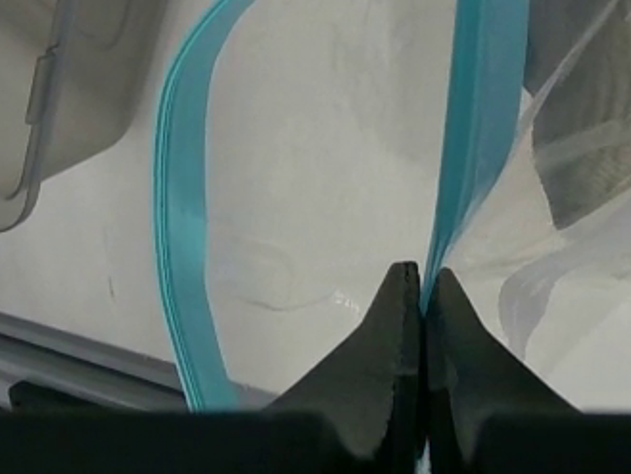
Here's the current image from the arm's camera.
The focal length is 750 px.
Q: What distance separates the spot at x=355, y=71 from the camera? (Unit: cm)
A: 33.7 centimetres
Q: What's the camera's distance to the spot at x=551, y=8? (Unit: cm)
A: 26.8 centimetres
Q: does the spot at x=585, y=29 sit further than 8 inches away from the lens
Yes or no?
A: Yes
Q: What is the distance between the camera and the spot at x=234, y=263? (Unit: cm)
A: 41.6 centimetres
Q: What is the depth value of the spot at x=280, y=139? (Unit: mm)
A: 375 millimetres
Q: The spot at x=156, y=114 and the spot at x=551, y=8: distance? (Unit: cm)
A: 23.7 centimetres
